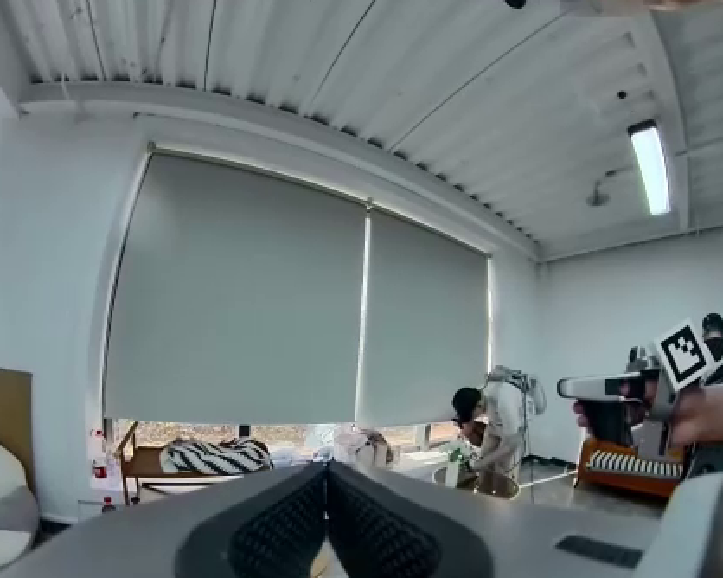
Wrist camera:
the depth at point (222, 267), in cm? around 154.5 centimeters
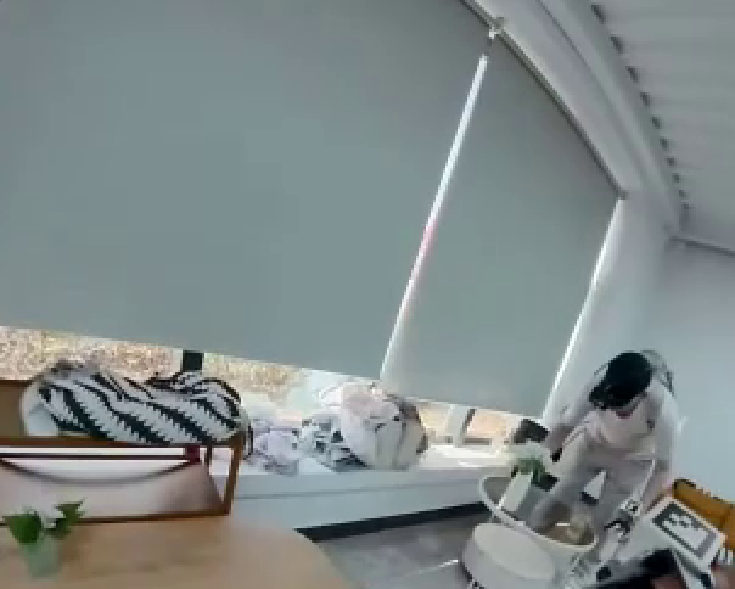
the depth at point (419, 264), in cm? around 168.8 centimeters
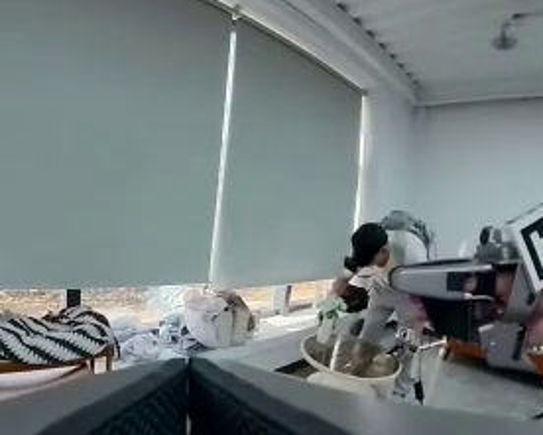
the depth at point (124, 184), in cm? around 136.0 centimeters
